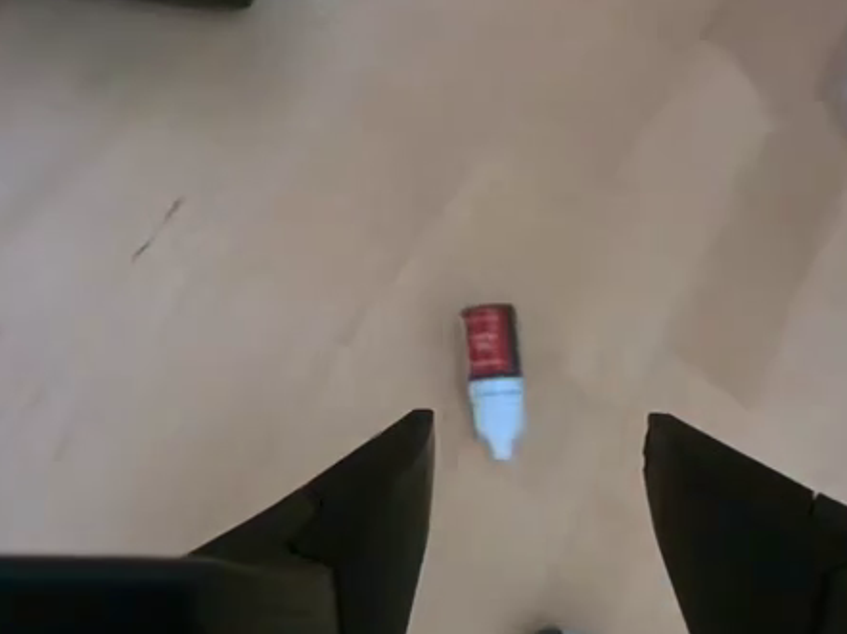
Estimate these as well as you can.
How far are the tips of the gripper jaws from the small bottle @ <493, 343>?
9 centimeters
